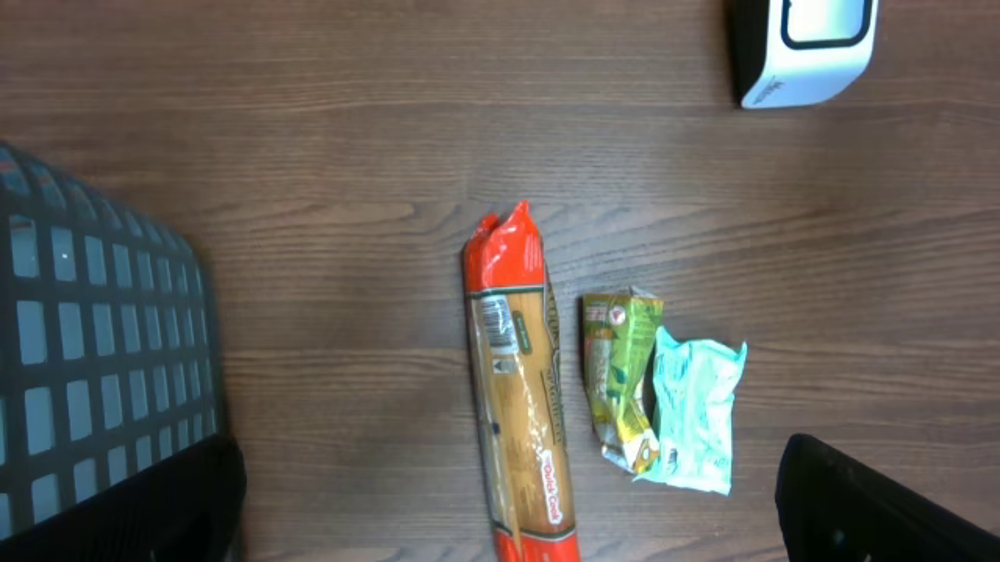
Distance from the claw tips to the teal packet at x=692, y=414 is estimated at 14.0 inches.
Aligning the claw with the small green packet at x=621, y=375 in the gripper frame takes 3.4 inches right and 6.0 inches down.
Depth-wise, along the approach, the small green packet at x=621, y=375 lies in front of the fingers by 9.2 inches.
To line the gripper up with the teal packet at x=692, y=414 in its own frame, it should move 6.0 inches right and 8.0 inches down.
